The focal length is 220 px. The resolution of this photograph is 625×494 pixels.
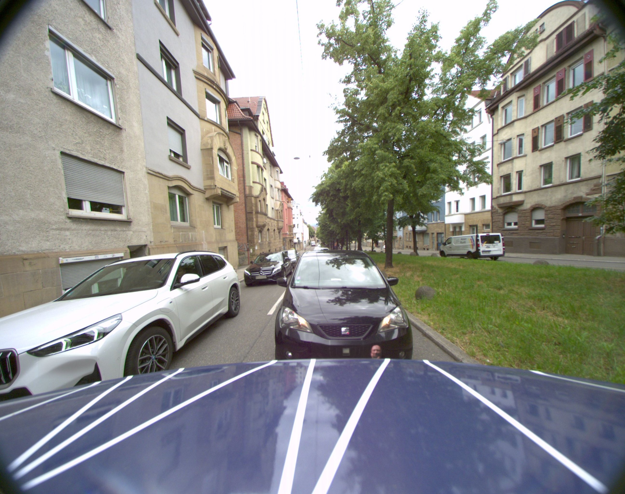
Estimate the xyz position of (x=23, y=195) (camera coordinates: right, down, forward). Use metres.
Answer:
(-6.57, -1.23, 4.96)

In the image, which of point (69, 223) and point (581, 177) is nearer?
point (69, 223)

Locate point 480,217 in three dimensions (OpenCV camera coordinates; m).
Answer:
(18.86, -3.64, 24.83)

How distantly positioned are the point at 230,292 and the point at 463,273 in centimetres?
817

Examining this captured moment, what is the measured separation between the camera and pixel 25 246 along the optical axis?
4.98 m

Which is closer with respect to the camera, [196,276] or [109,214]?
[196,276]

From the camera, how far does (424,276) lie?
888 centimetres

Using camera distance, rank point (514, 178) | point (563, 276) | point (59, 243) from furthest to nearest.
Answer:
1. point (514, 178)
2. point (563, 276)
3. point (59, 243)

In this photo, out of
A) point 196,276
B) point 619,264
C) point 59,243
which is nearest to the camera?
point 196,276

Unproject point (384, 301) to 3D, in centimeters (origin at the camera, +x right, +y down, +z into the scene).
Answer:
(99, 72, 305)

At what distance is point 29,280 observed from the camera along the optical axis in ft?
16.3

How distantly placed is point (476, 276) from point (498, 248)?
902cm

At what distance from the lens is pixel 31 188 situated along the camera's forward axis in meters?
5.11

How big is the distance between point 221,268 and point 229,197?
11278 millimetres

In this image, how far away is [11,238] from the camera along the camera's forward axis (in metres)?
4.78

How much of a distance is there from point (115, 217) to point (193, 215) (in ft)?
14.1

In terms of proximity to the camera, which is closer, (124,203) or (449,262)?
(124,203)

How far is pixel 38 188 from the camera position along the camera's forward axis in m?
5.24

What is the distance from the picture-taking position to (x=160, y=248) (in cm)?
919

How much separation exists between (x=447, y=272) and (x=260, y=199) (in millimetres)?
19253

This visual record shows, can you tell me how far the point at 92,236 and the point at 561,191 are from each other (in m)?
27.3

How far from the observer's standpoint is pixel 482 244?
14764 millimetres

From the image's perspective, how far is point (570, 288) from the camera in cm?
548
